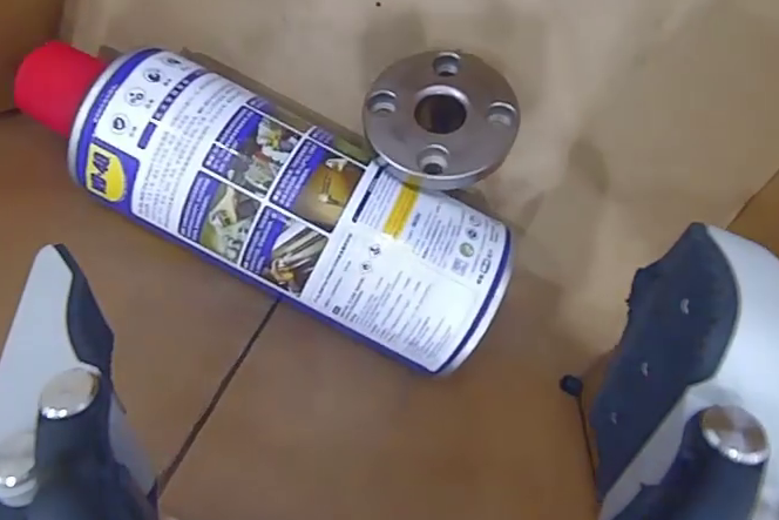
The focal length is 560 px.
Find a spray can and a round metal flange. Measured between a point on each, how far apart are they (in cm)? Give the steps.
Spray can: pixel (271, 207), depth: about 18.6 cm
Round metal flange: pixel (442, 119), depth: about 20.4 cm
Gap across the image: about 6.7 cm
Depth gap = 20.4 - 18.6 = 1.8 cm
Total distance = sqrt(gap across the image^2 + depth gap^2) = sqrt(6.7^2 + 1.8^2) = 6.9 cm
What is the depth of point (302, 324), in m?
0.216
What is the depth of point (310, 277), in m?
0.191
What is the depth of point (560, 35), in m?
0.204
